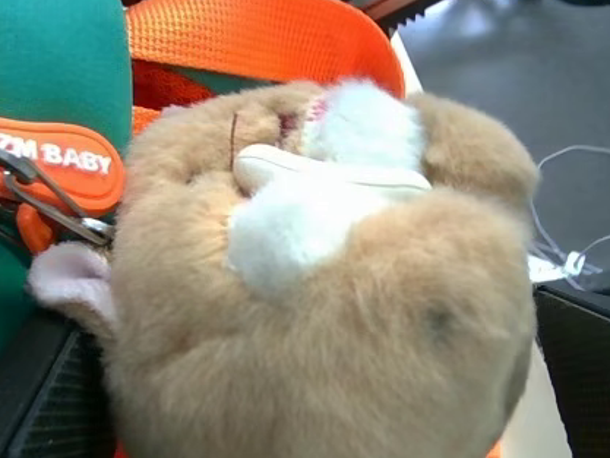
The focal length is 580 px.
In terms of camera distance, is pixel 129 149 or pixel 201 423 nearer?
pixel 201 423

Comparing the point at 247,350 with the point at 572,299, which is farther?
the point at 572,299

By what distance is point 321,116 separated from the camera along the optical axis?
0.286 feet

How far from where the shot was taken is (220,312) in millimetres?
66

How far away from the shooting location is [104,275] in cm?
7.5

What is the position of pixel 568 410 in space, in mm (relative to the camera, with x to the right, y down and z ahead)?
(41, 28, 87)

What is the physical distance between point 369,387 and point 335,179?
2.8cm

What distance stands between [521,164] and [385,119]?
0.021 meters

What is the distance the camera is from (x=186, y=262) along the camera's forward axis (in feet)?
0.226

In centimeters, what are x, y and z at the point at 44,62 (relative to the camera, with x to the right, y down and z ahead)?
(-4.1, -2.6, 9.1)

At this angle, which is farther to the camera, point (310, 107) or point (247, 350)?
point (310, 107)

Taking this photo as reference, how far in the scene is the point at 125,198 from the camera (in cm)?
8.2

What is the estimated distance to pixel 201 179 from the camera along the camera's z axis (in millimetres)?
79

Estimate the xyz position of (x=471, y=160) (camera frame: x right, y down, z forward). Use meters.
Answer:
(0.024, -0.010, 0.083)

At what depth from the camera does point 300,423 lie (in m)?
0.062

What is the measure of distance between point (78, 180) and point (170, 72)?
38 millimetres

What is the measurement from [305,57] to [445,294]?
7.5 centimetres

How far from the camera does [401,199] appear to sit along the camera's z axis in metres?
0.075

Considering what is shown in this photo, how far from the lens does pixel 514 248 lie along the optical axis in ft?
0.222

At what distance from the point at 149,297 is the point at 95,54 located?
0.160 feet

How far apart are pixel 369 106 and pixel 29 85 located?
0.171ft
